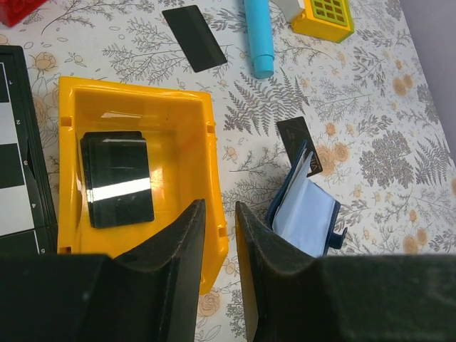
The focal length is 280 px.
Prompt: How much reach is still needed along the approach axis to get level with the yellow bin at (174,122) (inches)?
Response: 5.4 in

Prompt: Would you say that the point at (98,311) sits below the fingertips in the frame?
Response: yes

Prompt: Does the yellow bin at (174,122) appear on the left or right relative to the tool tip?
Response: left

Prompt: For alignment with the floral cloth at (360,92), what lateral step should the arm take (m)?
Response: 0.239 m right

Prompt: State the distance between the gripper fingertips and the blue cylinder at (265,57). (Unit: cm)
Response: 27.5 cm

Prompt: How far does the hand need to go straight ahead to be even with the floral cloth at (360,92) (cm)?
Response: 33.4 cm

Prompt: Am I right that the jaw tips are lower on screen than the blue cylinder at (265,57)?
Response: yes

